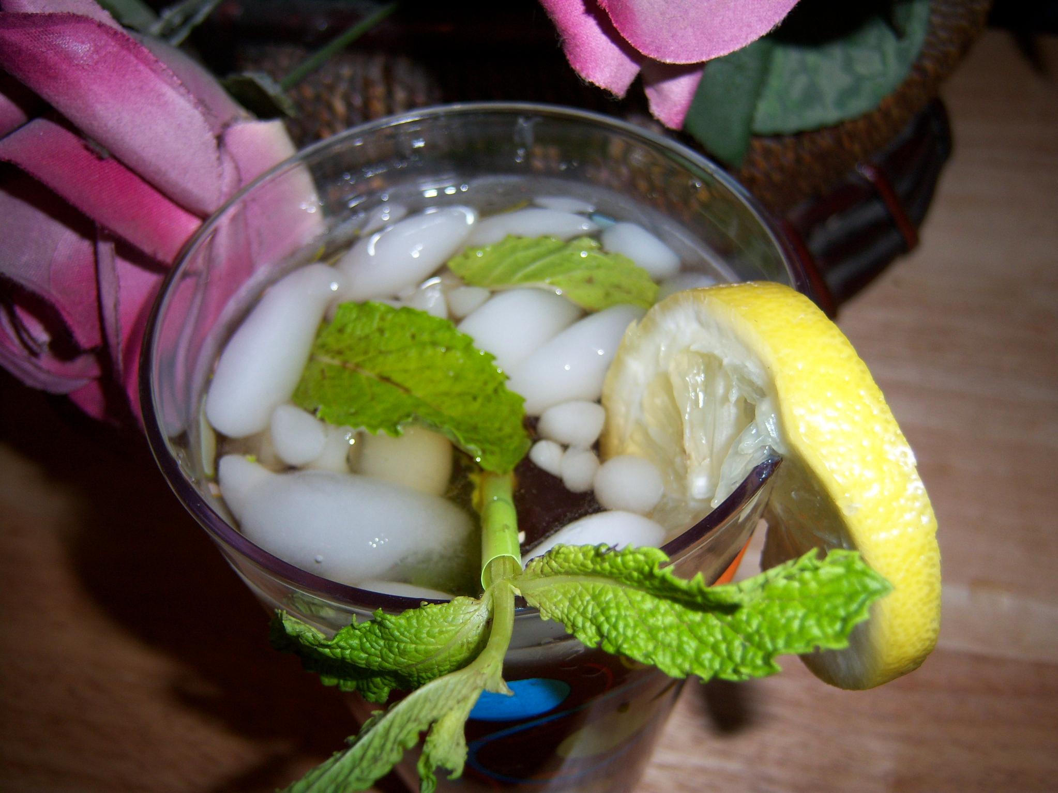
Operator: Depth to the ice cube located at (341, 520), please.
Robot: 16.2 cm.
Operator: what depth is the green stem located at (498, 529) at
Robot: 15.6 cm.
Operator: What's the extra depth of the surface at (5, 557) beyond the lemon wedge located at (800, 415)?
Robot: 9.2 cm.
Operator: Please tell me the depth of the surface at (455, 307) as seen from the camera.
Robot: 19.9 cm.
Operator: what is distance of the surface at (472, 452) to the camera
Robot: 17.0 cm.
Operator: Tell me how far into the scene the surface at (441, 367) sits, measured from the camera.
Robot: 17.6 cm.
